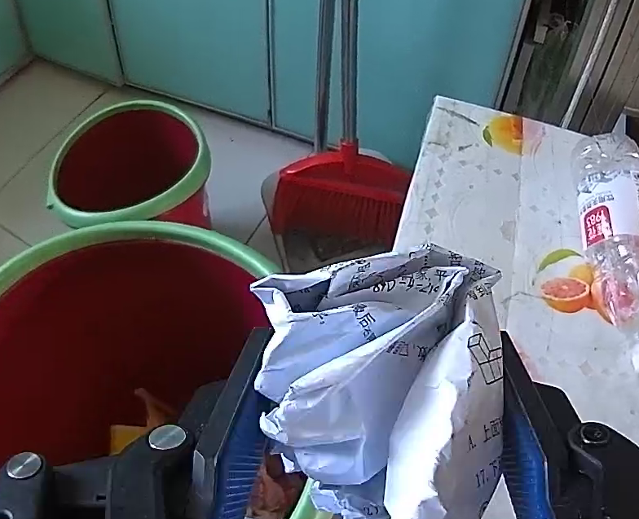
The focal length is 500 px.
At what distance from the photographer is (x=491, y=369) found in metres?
0.094

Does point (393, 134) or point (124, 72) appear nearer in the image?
point (393, 134)

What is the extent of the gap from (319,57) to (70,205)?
430mm

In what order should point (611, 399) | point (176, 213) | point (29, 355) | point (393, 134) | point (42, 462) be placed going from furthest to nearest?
point (393, 134)
point (176, 213)
point (29, 355)
point (611, 399)
point (42, 462)

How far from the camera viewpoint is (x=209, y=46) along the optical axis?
930mm

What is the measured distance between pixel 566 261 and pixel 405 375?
0.292m

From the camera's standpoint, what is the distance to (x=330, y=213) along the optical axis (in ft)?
2.685

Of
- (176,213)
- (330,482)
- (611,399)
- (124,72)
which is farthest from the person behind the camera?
(124,72)

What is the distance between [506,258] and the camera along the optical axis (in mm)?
337

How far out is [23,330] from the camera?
302mm

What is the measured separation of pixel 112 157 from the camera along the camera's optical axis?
77.5 cm

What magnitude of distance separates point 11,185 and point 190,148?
0.571 metres

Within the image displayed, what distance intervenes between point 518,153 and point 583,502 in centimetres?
38.3

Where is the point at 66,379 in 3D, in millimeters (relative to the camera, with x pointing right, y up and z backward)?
(-201, -98, -354)

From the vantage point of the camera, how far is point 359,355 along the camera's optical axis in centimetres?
9.3

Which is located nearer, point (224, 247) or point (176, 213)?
point (224, 247)

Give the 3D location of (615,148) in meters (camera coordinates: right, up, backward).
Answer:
(0.215, 0.078, -0.313)

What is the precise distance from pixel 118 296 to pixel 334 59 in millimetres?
579

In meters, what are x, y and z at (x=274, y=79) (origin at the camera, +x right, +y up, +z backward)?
(-0.093, 0.346, -0.926)

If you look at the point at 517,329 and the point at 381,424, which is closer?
the point at 381,424

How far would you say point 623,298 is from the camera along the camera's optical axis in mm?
289

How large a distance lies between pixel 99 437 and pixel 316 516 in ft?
0.901

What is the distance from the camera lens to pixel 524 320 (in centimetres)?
30.9
